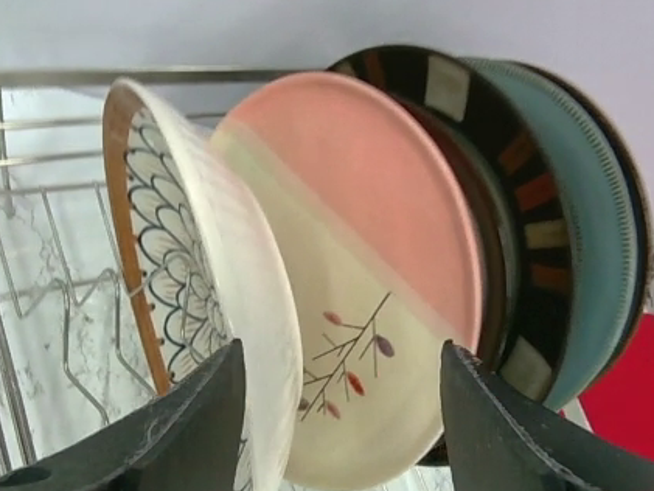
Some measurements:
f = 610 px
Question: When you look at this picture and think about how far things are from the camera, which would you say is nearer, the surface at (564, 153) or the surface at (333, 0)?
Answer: The surface at (564, 153).

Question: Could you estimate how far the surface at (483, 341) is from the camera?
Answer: About 262 millimeters.

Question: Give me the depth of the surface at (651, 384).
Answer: About 567 millimeters.

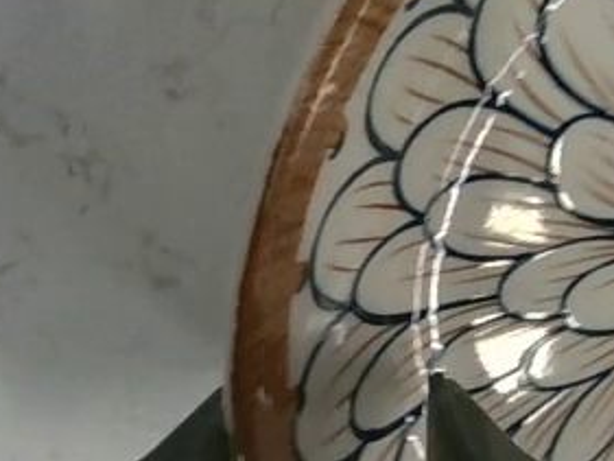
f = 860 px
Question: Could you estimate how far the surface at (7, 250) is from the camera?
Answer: About 139 millimeters.

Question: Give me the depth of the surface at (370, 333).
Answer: About 142 millimeters.

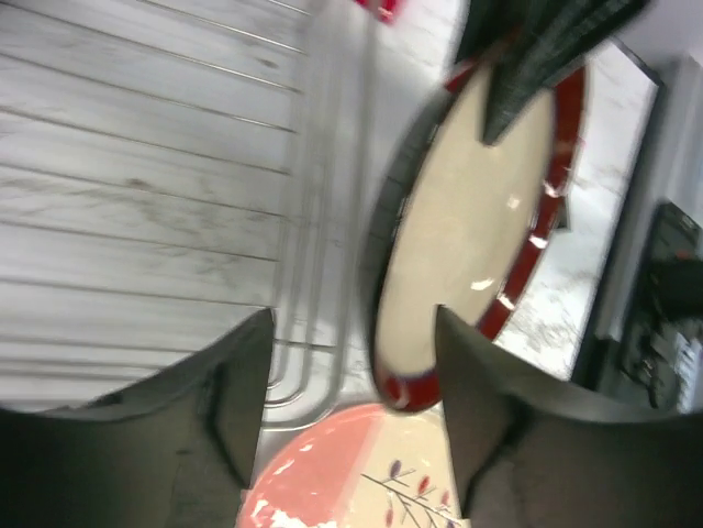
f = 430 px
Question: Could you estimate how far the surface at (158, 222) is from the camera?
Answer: About 273 millimeters.

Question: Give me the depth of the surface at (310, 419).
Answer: About 296 millimeters.

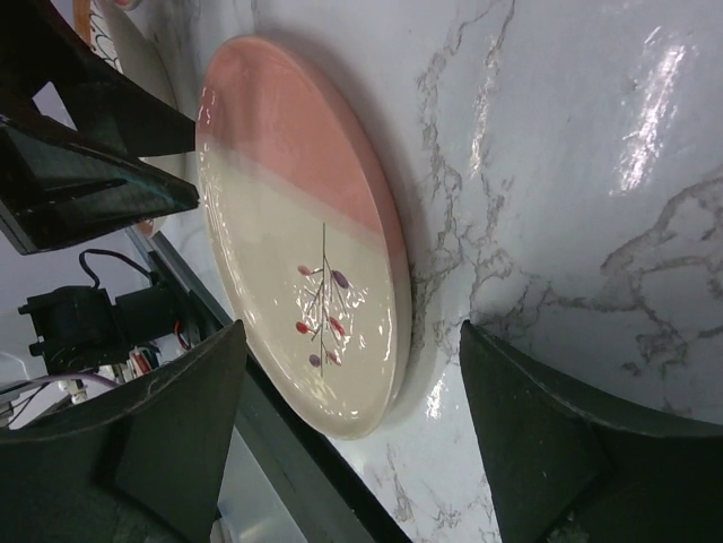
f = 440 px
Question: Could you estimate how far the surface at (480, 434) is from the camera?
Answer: About 127 millimeters.

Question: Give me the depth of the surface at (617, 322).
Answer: About 108 millimeters.

